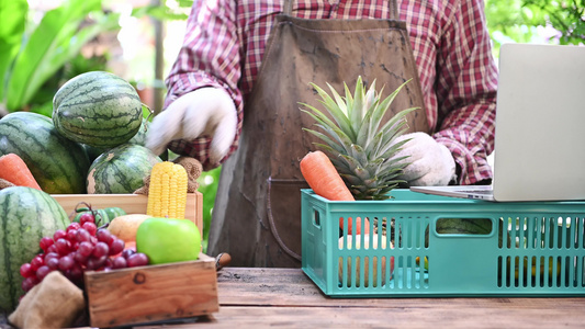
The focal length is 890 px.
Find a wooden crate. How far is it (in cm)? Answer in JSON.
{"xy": [131, 204], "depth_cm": 131.0}
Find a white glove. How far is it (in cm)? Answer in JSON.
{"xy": [197, 122], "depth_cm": 141.7}
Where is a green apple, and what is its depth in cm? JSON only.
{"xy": [168, 240], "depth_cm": 107.6}
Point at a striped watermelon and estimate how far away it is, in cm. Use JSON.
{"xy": [98, 110], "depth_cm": 136.5}
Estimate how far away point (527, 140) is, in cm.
118.8
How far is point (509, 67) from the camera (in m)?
1.175
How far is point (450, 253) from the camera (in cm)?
122.2
